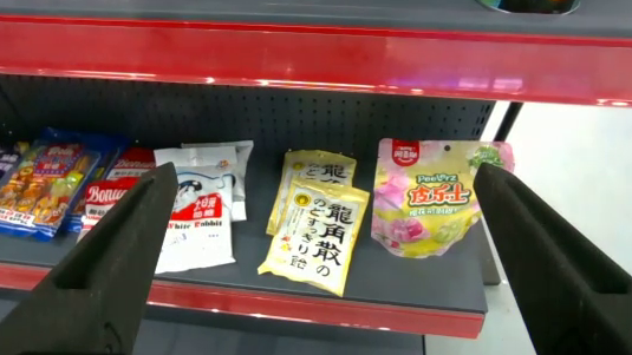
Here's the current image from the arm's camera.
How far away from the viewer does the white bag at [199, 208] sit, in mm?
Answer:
Close to 631 mm.
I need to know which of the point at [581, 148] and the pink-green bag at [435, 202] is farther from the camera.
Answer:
The farther one is the point at [581, 148].
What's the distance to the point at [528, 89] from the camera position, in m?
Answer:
About 0.256 m.
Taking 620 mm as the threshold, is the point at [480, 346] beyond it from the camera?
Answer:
yes
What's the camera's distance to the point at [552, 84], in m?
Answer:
Close to 0.254 m.
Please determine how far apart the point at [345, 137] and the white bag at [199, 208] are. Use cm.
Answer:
My estimate is 30.1 cm.
